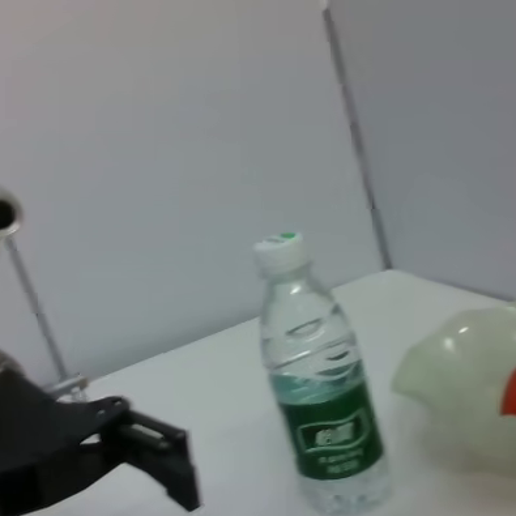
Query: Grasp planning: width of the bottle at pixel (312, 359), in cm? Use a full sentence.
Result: Width-wise, the bottle at pixel (312, 359) comes in at 5.6 centimetres.
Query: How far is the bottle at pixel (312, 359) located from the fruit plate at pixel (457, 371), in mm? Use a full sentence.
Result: In the real scene, the bottle at pixel (312, 359) and the fruit plate at pixel (457, 371) are separated by 164 millimetres, point to point.
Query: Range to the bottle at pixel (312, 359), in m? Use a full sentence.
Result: The bottle at pixel (312, 359) is at a depth of 0.466 metres.
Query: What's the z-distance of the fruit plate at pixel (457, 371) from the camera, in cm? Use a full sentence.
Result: From the viewpoint of this photo, the fruit plate at pixel (457, 371) is 58.3 centimetres away.
